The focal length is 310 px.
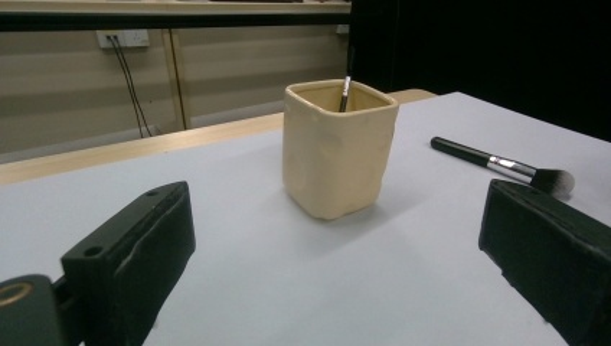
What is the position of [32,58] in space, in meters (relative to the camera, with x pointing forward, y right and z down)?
(1.033, -0.911, -0.382)

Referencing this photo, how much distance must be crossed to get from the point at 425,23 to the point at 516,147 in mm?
1023

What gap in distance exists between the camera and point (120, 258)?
0.061 m

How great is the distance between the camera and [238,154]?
0.388 meters

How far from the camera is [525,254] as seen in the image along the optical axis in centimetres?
7.8

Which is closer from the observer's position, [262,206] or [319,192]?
[319,192]

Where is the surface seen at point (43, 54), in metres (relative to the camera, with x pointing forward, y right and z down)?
(1.045, -0.883, -0.401)

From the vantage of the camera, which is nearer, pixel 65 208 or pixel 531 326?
pixel 531 326

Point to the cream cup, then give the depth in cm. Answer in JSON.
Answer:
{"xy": [339, 149], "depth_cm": 24.6}

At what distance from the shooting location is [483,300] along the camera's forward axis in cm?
23.1

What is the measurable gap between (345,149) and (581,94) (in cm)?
99.1

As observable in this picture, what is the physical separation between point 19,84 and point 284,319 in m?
1.323

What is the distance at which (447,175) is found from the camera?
1.252 feet

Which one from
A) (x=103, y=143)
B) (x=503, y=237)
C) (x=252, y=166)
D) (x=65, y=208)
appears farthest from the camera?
(x=103, y=143)

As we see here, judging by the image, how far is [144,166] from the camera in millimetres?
354

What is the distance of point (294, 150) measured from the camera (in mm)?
279

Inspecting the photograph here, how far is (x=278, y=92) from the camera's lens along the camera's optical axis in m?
1.719

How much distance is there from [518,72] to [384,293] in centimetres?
108.1
